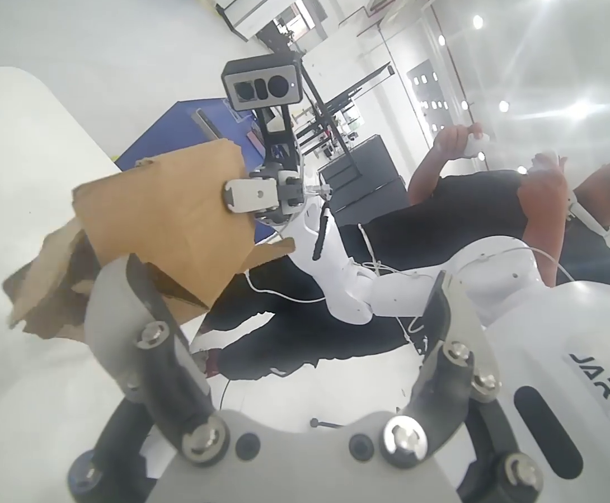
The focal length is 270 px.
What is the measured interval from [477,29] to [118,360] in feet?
23.85

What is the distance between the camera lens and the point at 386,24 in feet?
19.74

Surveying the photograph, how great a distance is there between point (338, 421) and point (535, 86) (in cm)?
602.0

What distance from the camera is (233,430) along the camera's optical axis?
0.06 meters

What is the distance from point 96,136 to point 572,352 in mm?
1973

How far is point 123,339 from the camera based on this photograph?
7.4cm

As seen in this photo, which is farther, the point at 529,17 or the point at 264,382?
the point at 529,17

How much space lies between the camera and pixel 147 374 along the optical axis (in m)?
0.07

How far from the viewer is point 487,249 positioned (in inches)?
15.49

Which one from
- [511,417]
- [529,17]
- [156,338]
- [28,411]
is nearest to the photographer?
[156,338]

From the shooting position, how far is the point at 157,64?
7.849 feet

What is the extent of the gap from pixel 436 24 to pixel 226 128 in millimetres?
7387

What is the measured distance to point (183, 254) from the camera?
0.12 metres

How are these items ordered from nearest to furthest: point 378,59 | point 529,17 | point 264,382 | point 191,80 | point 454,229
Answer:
point 454,229 < point 264,382 < point 191,80 < point 529,17 < point 378,59

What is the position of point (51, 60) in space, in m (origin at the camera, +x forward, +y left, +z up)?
(1.367, 1.388, 1.051)

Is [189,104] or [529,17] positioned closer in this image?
[189,104]

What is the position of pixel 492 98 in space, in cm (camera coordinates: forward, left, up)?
(528.3, -380.0, 312.0)

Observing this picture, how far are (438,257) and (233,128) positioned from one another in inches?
30.54

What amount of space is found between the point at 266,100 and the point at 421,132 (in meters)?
7.14

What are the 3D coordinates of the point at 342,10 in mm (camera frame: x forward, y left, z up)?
(5957, -836, 5454)

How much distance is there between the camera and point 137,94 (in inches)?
75.68

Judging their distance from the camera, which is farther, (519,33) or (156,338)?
(519,33)

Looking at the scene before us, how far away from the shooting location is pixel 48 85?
1.29 metres
